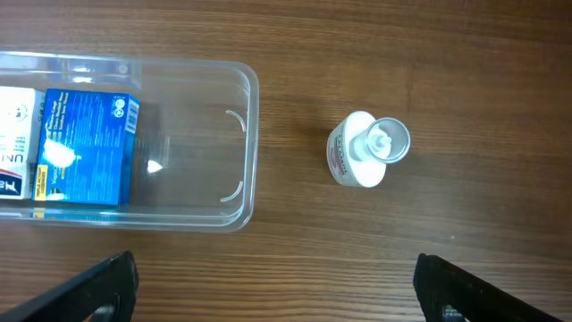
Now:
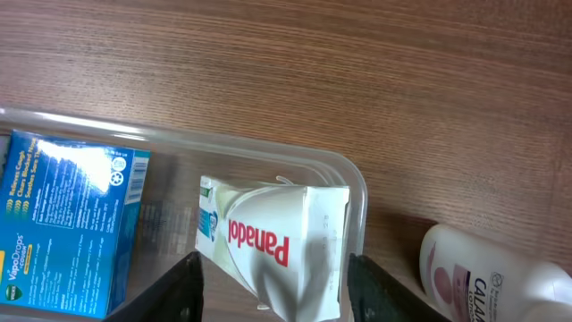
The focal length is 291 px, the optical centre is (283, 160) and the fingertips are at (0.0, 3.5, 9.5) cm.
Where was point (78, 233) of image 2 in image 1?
[95, 150]
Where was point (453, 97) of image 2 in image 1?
[338, 48]
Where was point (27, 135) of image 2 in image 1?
[57, 91]
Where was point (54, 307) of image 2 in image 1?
[83, 199]
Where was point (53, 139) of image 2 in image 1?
[75, 92]
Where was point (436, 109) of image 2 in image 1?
[328, 57]
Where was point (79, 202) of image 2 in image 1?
[95, 129]
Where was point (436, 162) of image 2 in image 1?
[331, 91]
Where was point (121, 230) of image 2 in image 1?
[124, 146]
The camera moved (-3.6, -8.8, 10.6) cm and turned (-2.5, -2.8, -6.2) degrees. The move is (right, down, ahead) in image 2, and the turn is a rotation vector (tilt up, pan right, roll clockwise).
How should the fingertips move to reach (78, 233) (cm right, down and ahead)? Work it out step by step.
Same point in image 1: (95, 150)
Lens distortion: small
Without the rotation = (95, 150) rotated by (2.5, 2.8, 6.2) degrees = (117, 119)
Shift in y = 119 - 233 = -114 px
Pixels from centre = 119 - 160 = -41 px
Depth = (focal length * move down - pixels from centre * move ahead) / shift = (291 * (-8.8) - (-41) * 10.6) / (-114) = (-2560.8 - (-434.6)) / (-114) = -2126.2 / (-114) = 18.7 cm
Right of the camera: about -13.4 cm
Down from the camera: about 4.8 cm
Offset = (right, down, depth) - fingertips = (-13.4, 4.8, 18.7) - (0.0, 3.5, 9.5) = (-13.4, 1.3, 9.2) cm
If I closed now, would that point be between the fingertips? no
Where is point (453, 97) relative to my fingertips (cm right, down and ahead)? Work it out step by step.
Same point in image 1: (338, 48)
Lens distortion: small
Without the rotation = (338, 48) rotated by (2.5, 2.8, 6.2) degrees = (367, 39)
Shift in x = 367 - 453 = -86 px
Pixels from centre = 367 - 283 = 84 px
Depth = (focal length * move right - pixels from centre * move ahead) / shift = (291 * (-3.6) - 84 * 10.6) / (-86) = (-1047.6 - 890.4) / (-86) = -1938 / (-86) = 22.5 cm
Right of the camera: about 13.3 cm
Down from the camera: about -5.0 cm
Offset = (right, down, depth) - fingertips = (13.3, -5.0, 22.5) - (0.0, 3.5, 9.5) = (13.3, -8.5, 13.0) cm
If I closed now, would that point be between the fingertips? no
